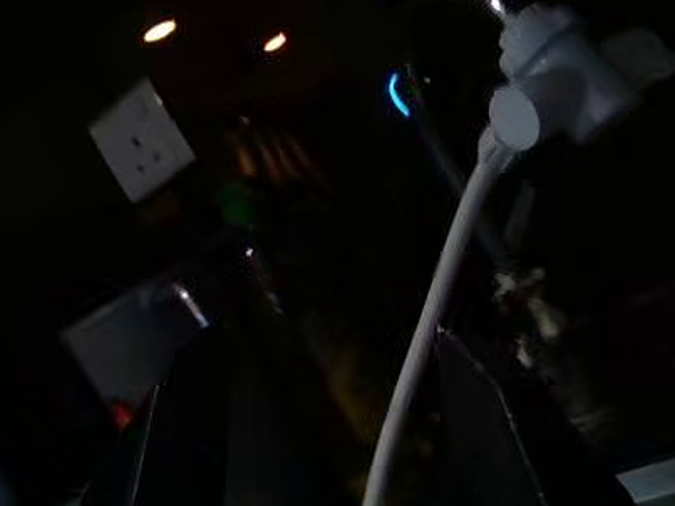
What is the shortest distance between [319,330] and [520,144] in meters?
0.26

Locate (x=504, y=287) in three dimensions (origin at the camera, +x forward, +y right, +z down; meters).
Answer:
(0.475, 0.114, 0.023)

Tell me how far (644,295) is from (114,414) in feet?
1.33

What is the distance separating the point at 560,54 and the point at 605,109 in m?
0.03

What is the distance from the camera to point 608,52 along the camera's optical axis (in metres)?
0.31

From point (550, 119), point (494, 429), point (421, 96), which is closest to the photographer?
point (494, 429)

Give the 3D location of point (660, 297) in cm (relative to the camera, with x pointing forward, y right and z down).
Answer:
(51.7, 23.7, 3.2)

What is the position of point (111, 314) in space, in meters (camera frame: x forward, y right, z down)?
(0.477, -0.164, 0.043)

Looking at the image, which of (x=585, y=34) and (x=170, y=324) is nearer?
(x=585, y=34)

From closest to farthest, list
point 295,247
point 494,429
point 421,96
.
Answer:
point 494,429 < point 421,96 < point 295,247

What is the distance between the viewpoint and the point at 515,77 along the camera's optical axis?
0.31 meters

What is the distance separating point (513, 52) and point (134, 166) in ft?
1.33

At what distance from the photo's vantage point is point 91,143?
63.1 cm

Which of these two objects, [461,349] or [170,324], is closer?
[461,349]

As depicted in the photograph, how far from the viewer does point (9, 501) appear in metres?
0.71

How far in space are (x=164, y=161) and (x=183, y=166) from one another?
19 millimetres

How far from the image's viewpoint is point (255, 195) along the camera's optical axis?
21.45 inches

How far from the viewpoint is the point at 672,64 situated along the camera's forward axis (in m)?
0.32

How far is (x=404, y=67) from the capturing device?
446mm

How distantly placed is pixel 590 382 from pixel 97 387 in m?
0.36

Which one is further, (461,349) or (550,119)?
(550,119)

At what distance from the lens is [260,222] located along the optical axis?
540 millimetres

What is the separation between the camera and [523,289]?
18.25 inches
